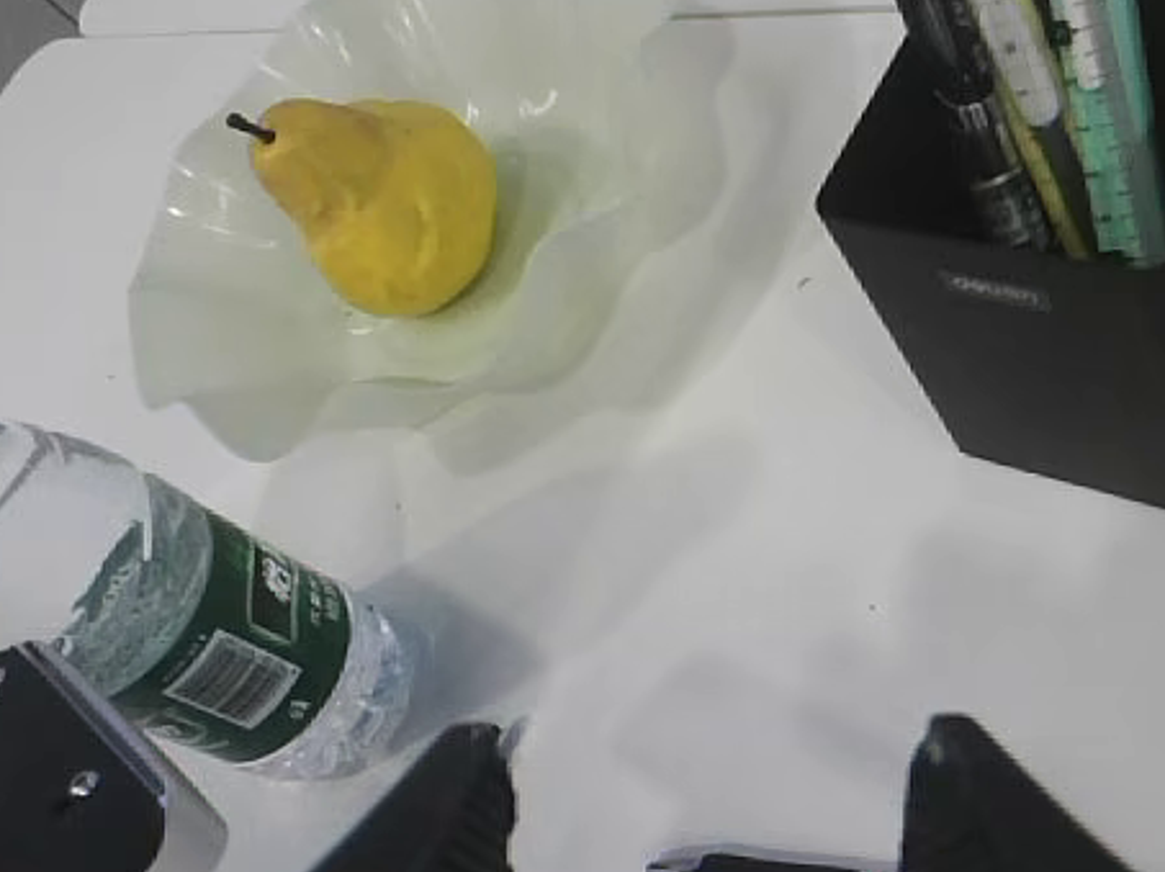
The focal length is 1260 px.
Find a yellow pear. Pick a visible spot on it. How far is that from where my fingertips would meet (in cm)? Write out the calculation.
Where the fingertips would meet: at (695, 755), depth ~ 12.1 cm
Yellow pear: at (379, 196), depth ~ 41.0 cm
Ahead = object depth - fingertip depth = 41.0 - 12.1 = 28.9 cm
Right of the fingertips ~ -10.5 cm
Down from the fingertips ~ -12.1 cm
Distance = sqrt(ahead**2 + right**2 + down**2) = sqrt(28.9**2 + (-10.5)**2 + (-12.1)**2) = 33.0 cm
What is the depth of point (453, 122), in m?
0.437
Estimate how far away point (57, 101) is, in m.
0.700
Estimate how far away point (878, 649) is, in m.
0.316
